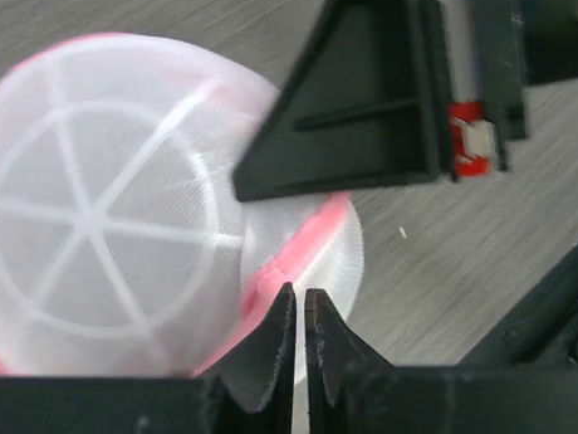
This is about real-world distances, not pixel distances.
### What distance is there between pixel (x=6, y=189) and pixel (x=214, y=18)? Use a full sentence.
Measured in 3D, the distance from pixel (x=6, y=189) to pixel (x=214, y=18) is 232 millimeters.

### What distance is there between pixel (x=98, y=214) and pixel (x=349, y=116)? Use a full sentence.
Measured in 3D, the distance from pixel (x=98, y=214) to pixel (x=349, y=116) is 95 millimeters.

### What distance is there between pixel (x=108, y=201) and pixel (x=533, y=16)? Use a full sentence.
Measured in 3D, the distance from pixel (x=108, y=201) to pixel (x=533, y=16) is 145 millimeters.

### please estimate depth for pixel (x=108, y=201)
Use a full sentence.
Relative to the camera, pixel (x=108, y=201) sits at a depth of 179 millimeters.

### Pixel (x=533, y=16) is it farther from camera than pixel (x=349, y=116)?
Nope.

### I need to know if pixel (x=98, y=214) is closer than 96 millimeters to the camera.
Nope.

